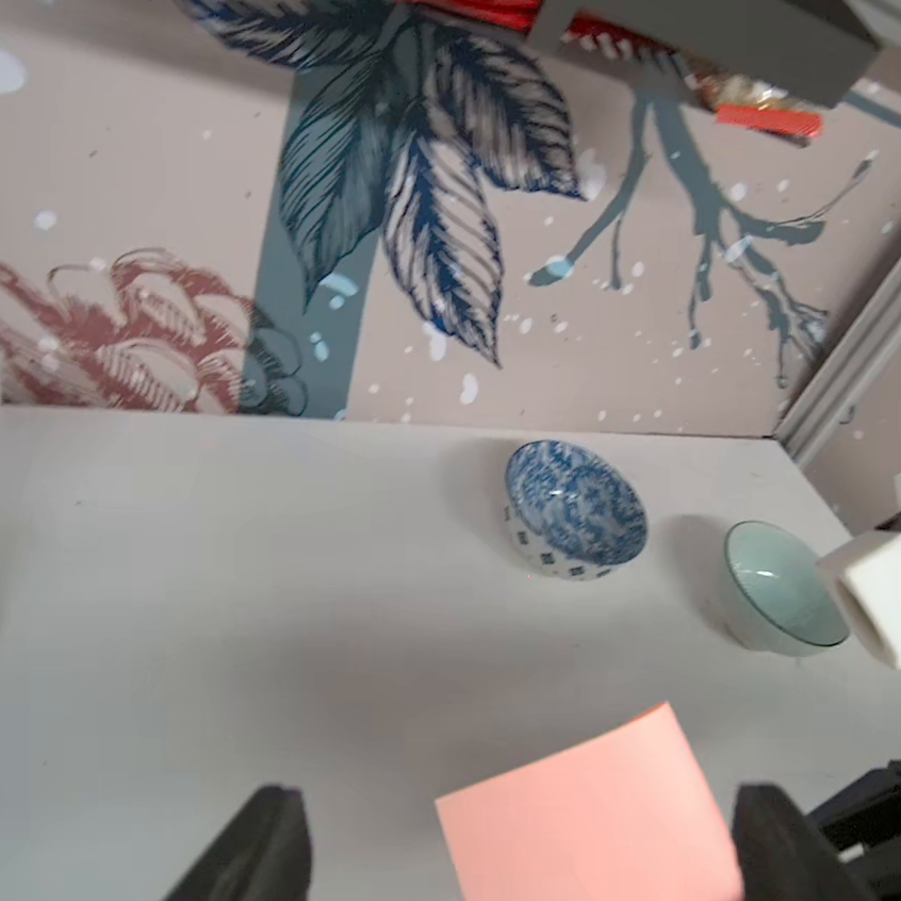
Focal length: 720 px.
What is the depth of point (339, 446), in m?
0.570
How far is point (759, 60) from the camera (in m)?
0.356
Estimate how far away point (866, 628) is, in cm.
20.8
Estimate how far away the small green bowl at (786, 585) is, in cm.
55.7
